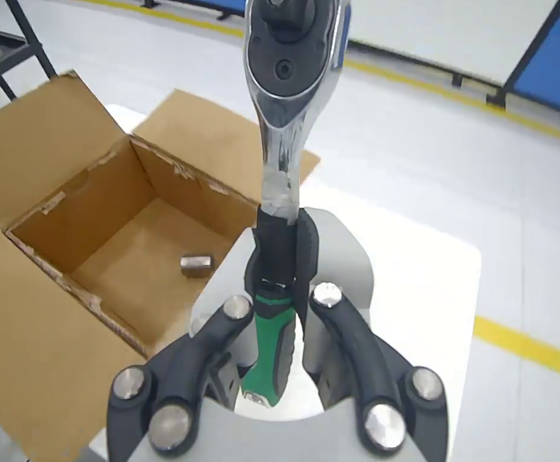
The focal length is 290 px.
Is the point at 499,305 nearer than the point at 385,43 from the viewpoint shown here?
Yes

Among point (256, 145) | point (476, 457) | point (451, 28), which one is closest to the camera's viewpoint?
point (256, 145)

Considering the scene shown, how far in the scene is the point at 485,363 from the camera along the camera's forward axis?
1077 mm

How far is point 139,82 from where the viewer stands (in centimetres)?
181.1

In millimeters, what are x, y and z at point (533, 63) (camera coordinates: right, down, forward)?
(1610, -1054, 1630)

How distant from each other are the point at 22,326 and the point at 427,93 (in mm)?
2370

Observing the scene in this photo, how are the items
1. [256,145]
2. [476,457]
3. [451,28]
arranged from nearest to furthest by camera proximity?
[256,145] → [476,457] → [451,28]

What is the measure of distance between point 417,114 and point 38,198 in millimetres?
2015

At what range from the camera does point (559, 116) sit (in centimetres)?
186.1

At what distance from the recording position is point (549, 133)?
180.4 centimetres

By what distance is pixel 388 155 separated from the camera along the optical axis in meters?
1.615

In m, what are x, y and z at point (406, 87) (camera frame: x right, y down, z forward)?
(0.904, -1.023, 1.986)

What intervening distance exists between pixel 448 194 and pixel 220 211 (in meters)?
1.423

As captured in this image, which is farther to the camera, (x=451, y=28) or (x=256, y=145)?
(x=451, y=28)

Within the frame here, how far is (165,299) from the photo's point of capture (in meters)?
0.495

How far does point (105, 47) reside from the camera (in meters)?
2.021

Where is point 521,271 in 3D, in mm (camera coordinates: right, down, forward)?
(1108, 198, 1267)

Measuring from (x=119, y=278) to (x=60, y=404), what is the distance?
258mm

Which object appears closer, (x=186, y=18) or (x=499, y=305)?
(x=499, y=305)

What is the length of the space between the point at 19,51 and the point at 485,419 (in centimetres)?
175.7

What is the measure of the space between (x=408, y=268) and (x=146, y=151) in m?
0.503

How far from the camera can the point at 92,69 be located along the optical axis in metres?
1.871

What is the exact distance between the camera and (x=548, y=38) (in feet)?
4.873
